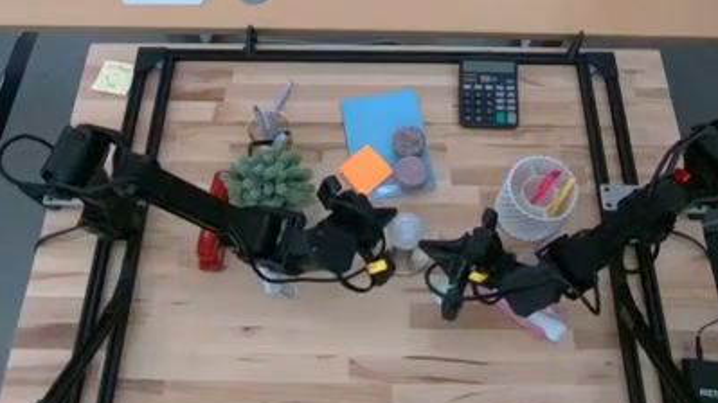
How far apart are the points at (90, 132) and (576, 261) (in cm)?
66.3
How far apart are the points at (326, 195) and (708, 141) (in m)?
0.525
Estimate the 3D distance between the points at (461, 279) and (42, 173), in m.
0.580
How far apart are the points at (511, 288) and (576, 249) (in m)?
0.117
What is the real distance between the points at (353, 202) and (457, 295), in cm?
20.2
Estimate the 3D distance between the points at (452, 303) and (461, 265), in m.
0.072
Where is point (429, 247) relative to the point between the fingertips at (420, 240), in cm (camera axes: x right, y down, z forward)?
1.2, 0.8, -1.9
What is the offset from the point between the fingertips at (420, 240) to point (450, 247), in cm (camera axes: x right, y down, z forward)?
4.6, 0.8, -2.0
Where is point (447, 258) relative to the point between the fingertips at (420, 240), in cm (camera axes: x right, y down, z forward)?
3.7, 2.0, -4.4
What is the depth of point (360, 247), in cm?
86.1
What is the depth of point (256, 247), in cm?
76.7
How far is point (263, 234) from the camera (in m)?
0.776
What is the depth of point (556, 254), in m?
0.821
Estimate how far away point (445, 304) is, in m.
0.815
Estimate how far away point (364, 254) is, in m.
0.858
